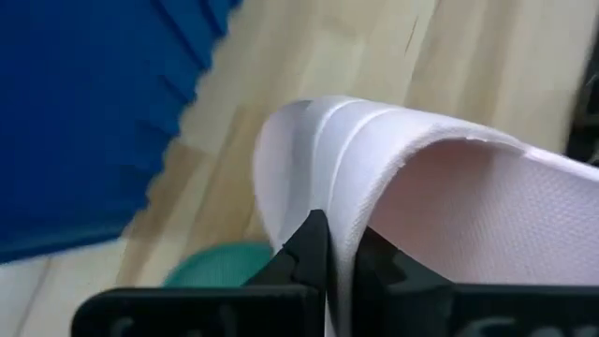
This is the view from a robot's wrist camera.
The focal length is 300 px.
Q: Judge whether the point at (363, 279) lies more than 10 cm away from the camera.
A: No
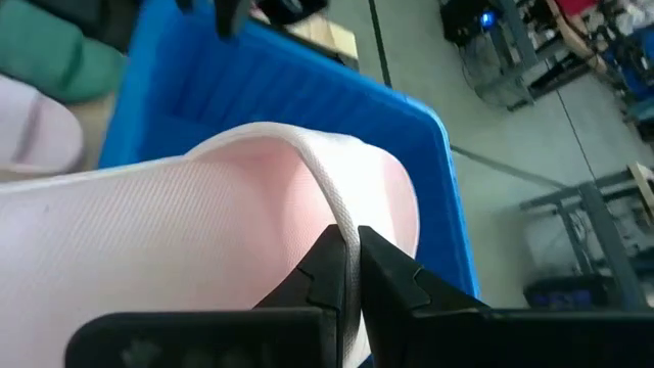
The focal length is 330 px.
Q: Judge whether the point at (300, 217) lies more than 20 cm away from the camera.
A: No
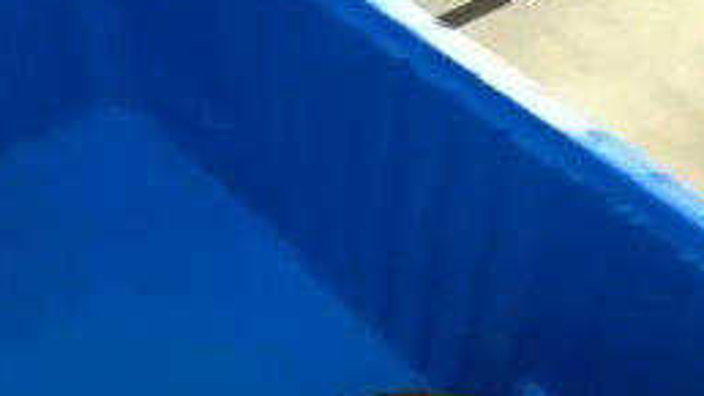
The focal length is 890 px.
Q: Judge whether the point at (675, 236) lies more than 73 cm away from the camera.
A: No
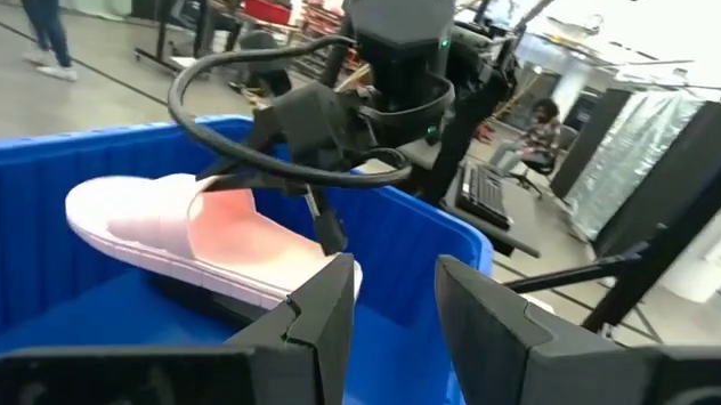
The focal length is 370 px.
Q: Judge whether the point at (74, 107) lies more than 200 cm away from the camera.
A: Yes
